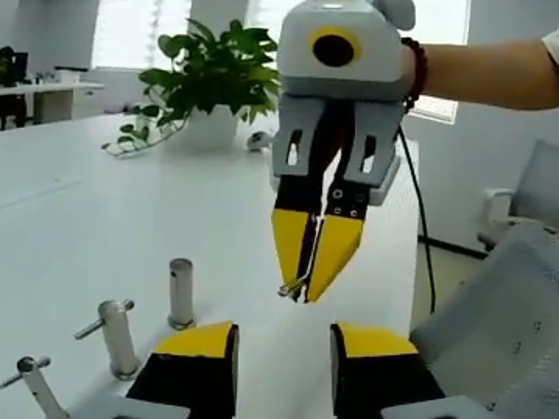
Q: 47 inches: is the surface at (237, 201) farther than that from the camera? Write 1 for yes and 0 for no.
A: 0
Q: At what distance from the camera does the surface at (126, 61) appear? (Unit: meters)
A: 3.170 meters.
